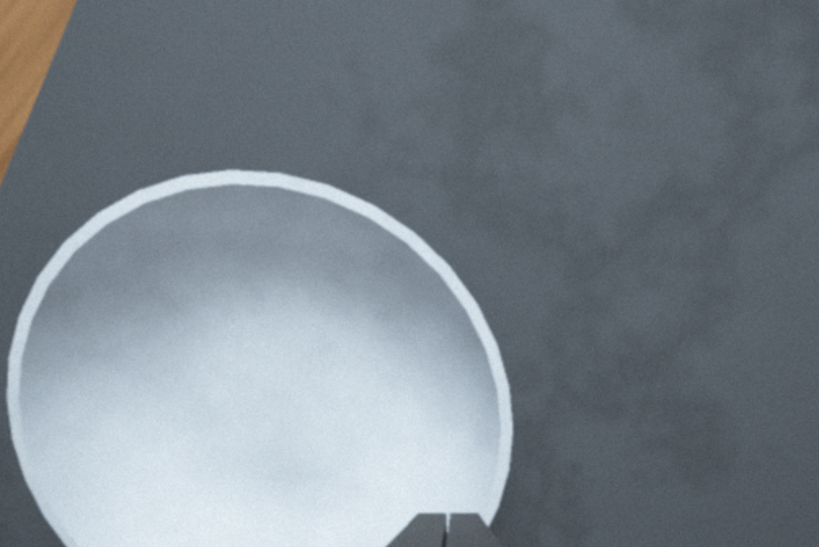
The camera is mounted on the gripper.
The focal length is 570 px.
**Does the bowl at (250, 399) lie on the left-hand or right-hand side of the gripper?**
left

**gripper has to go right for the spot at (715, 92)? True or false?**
true

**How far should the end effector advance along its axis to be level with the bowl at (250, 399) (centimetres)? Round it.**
approx. 4 cm

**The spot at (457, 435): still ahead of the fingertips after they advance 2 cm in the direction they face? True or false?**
true

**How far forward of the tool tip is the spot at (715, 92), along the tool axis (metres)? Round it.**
approx. 0.04 m

